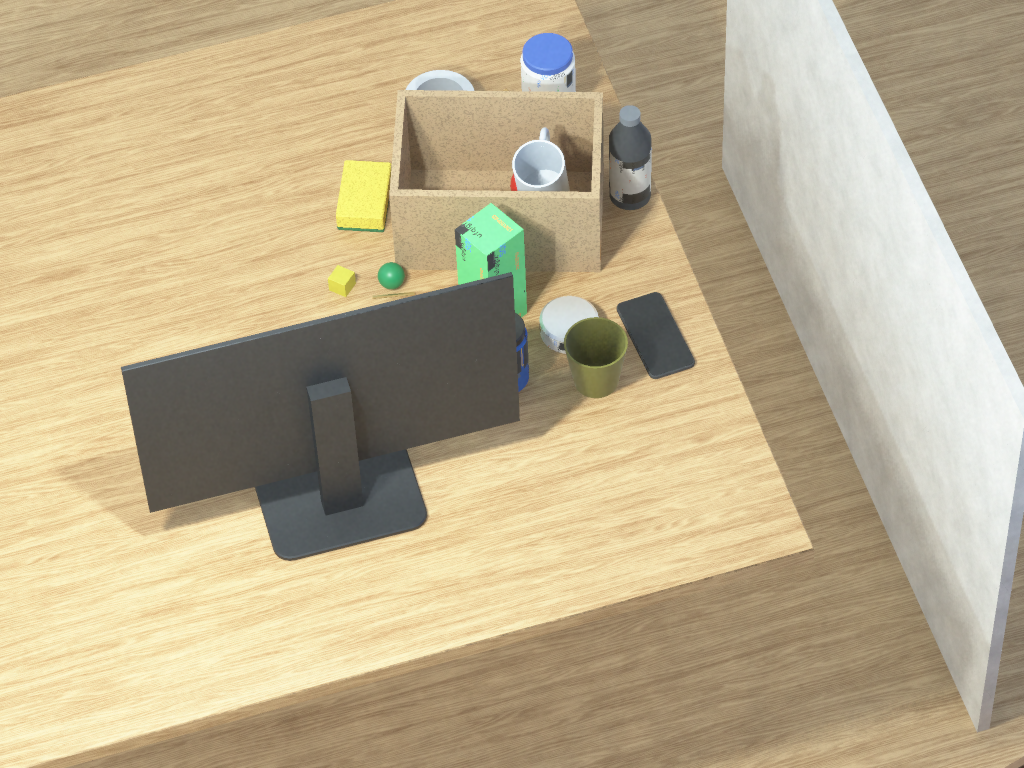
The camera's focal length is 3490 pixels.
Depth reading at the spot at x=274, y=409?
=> approximately 4.67 m
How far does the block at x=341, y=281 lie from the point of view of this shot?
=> approximately 5.07 m
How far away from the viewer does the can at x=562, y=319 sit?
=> approximately 5.01 m
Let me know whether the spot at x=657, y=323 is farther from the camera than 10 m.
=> nope
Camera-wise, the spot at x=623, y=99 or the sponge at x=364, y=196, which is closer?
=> the sponge at x=364, y=196
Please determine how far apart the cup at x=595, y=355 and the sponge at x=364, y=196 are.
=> approximately 0.44 m
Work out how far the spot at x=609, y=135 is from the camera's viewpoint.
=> approximately 5.09 m
